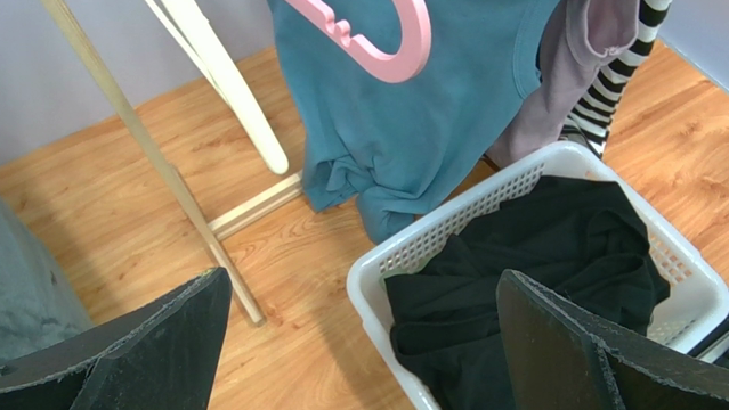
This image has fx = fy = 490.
the spot at pixel (308, 312) z distance from camera	61.4 cm.
range the spot at pixel (715, 25) to the spot at pixel (9, 57)	104.8 cm.
sensor-to-spot at pixel (715, 25) distance	80.8 cm.
the spot at pixel (203, 382) depth	12.2 cm.
the spot at pixel (9, 57) vs the spot at pixel (369, 16) depth delta	12.3 cm.
the spot at pixel (539, 257) range from camera	50.2 cm.
the spot at pixel (254, 228) depth from viewpoint	67.3 cm.
3D distance between the spot at pixel (308, 312) and the spot at pixel (369, 16)	35.2 cm.
